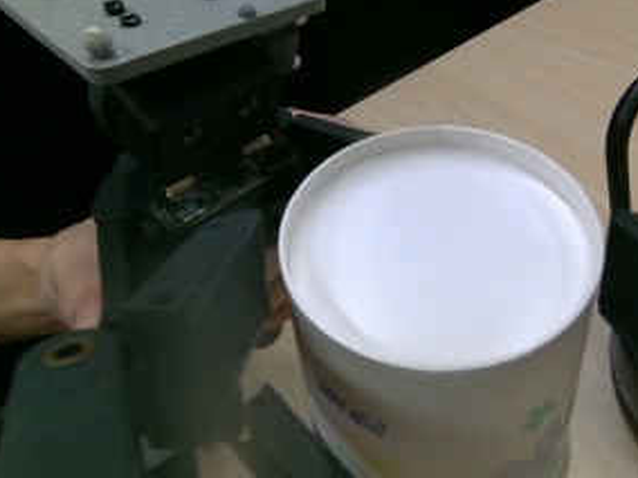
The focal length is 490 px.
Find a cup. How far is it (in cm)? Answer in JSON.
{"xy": [441, 236], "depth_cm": 8.0}
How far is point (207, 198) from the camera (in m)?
0.144
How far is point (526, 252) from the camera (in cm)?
7.4
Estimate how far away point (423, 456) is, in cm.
8.7
